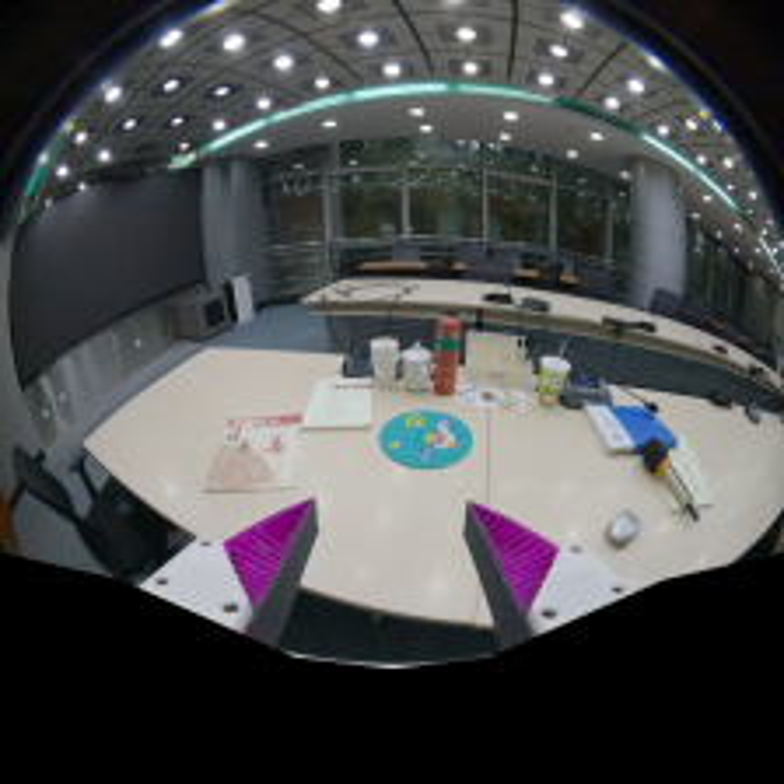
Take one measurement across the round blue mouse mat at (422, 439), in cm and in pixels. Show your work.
Physical size ~ 21.8 cm
Edges: (379, 439), (470, 439)
Apparent size = 470 - 379 = 91 px
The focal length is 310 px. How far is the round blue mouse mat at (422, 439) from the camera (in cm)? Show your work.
Distance = focal length * physical size / apparent size = 310 * 21.8 / 91 = 74.3 cm
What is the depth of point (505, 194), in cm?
433.1
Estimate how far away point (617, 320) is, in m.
1.618
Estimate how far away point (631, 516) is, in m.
0.416
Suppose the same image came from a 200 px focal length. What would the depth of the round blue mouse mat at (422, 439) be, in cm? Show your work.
Distance = focal length * physical size / apparent size = 200 * 21.8 / 91 = 47.9 cm
